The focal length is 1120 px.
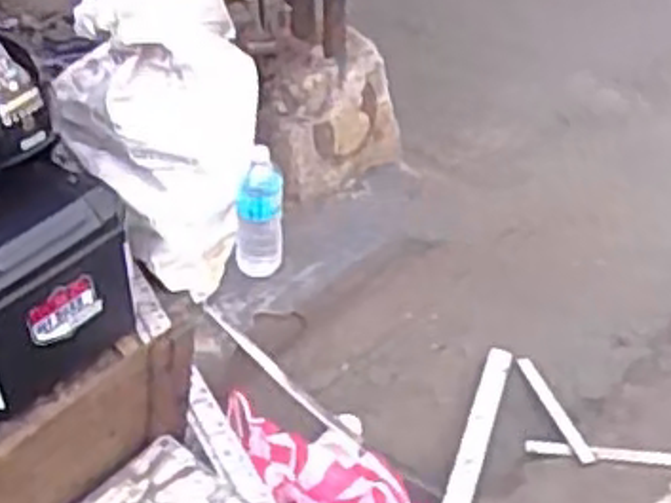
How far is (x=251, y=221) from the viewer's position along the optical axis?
184.9cm

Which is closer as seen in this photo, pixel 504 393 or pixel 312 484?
pixel 312 484

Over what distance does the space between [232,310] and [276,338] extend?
0.357ft

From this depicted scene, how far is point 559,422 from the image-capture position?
177.8 centimetres

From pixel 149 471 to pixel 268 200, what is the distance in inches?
19.07

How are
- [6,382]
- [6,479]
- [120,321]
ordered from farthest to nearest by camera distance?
[120,321], [6,382], [6,479]

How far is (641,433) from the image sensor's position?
5.821ft

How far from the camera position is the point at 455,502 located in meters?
1.654

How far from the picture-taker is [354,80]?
1992mm

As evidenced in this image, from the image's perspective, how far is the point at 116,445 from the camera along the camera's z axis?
1.546 meters

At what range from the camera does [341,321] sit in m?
1.968

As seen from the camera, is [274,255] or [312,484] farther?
[274,255]

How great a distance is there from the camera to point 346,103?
201.1 centimetres

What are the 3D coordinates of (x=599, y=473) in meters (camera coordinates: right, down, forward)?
(0.400, 0.338, 1.721)

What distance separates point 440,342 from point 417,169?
1.274 feet

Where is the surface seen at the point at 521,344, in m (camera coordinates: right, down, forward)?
(0.334, 0.168, 2.034)

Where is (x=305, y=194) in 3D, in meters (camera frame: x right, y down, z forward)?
(-0.055, -0.102, 2.009)

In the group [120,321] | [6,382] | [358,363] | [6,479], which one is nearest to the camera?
[6,479]

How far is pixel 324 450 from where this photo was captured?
1.714 meters

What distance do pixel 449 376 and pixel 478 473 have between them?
0.843 ft

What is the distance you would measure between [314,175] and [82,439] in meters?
0.746

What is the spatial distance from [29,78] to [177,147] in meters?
0.327
